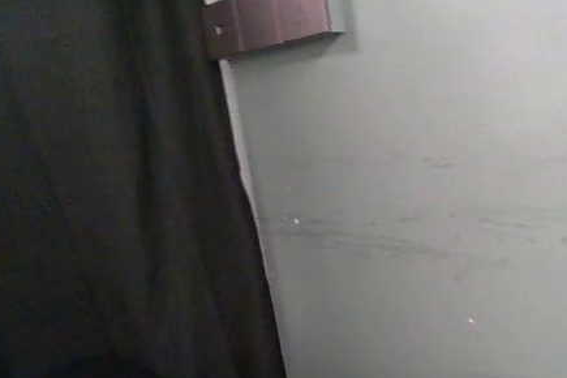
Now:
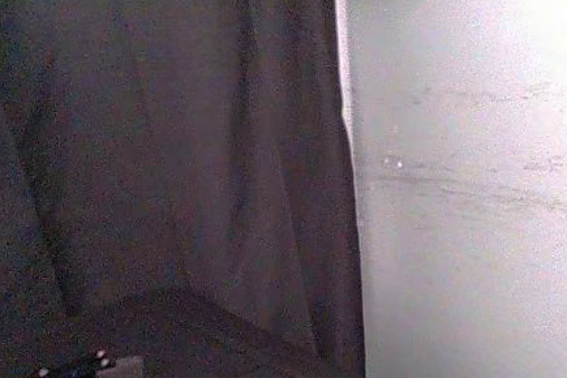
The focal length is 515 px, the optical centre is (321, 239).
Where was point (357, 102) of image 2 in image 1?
[254, 168]
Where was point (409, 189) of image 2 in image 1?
[307, 242]
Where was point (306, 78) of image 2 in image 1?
[205, 151]
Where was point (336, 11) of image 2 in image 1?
[226, 90]
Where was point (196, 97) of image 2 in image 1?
[102, 178]
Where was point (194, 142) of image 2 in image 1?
[105, 219]
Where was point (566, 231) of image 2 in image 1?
[436, 272]
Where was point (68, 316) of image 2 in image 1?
out of view
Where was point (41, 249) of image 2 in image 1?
out of view
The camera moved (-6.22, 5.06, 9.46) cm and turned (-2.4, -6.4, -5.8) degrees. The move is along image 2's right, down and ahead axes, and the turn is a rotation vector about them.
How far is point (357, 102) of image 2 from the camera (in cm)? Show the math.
In image 1: (254, 168)
Lens distortion: small
Corrected for the turn = (254, 168) rotated by (2.4, 6.4, 5.8) degrees = (320, 143)
Parallax in y = 143 − 102 = 41 px
Pixels from centre = 143 − 239 = -96 px
Depth = (focal length × move down − pixels from centre × move ahead) ÷ parallax = (515 × 5.06 − (-96) × 9.46) ÷ 41 = (2605.9 − (-908.16)) ÷ 41 = 3514.06 ÷ 41 = 85.7 cm
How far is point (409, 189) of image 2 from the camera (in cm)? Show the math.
In image 1: (307, 242)
Lens distortion: small
Corrected for the turn = (307, 242) rotated by (2.4, 6.4, 5.8) degrees = (365, 222)
Parallax in x = 365 − 409 = -44 px
Pixels from centre = 365 − 321 = 44 px
Depth = (focal length × move right − pixels from centre × move ahead) ÷ parallax = (515 × (-6.22) − 44 × 9.46) ÷ (-44) = (-3203.3 − 416.24) ÷ (-44) = -3619.54 ÷ (-44) = 82.3 cm
